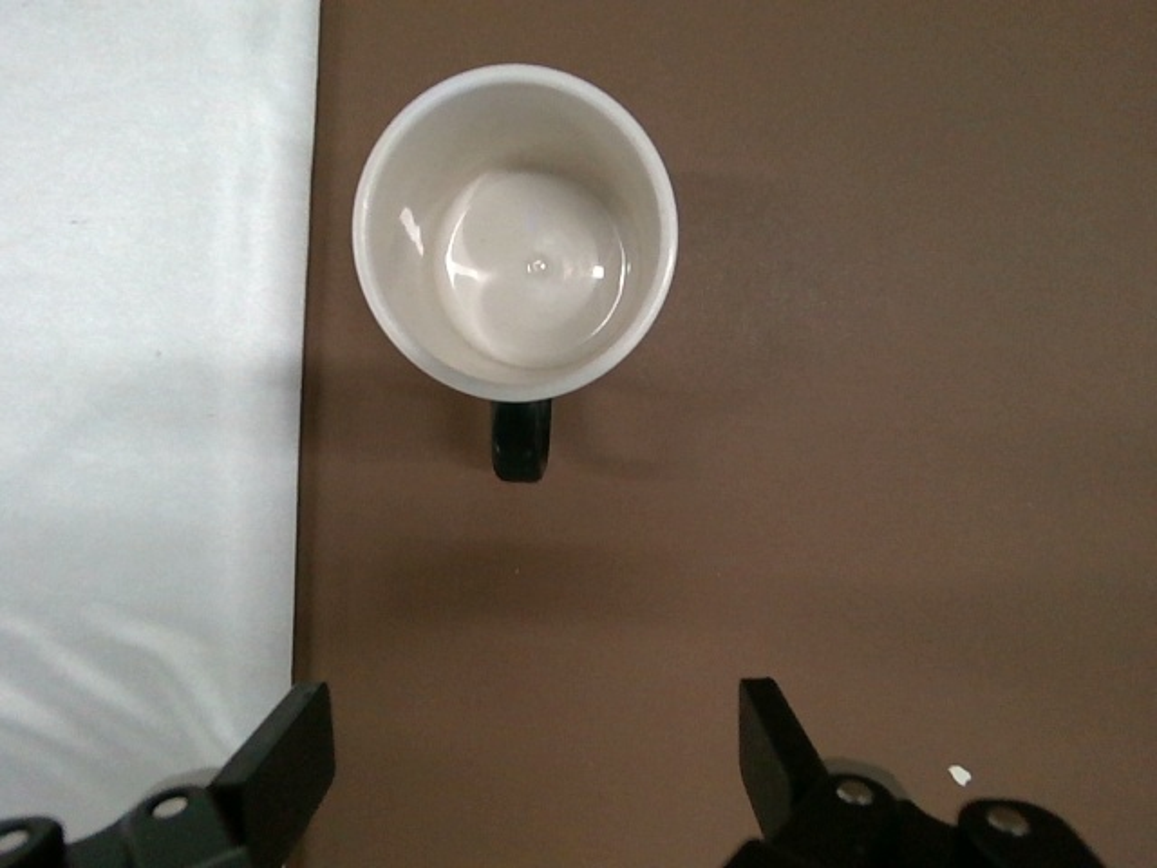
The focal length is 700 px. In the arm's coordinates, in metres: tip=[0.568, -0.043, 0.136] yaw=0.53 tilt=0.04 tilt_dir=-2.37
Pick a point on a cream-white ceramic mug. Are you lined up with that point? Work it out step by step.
Cream-white ceramic mug: at (514, 234)
Spot straight below the gripper: (565, 535)
Gap right in the image ≈ -0.019 m
Gap up in the image ≈ 0.126 m
Image right, in the arm's axes = (cos(yaw), sin(yaw)) = (cos(0.53), sin(0.53)) = (0.863, 0.506)
Image up, in the arm's axes = (-sin(yaw), cos(yaw)) = (-0.506, 0.863)
Move = gap right × image right + gap up × image up = -0.019 × (0.863, 0.506) + 0.126 × (-0.506, 0.863) = (-0.080, 0.099) m
New position = tip + move = (0.568, -0.043) + (-0.080, 0.099) = (0.488, 0.056) m
Length of the move = √((-0.080)² + 0.099²) = 0.127 m
Lined up (within 0.02 m)? 0.127 ≥ 0.02, so no
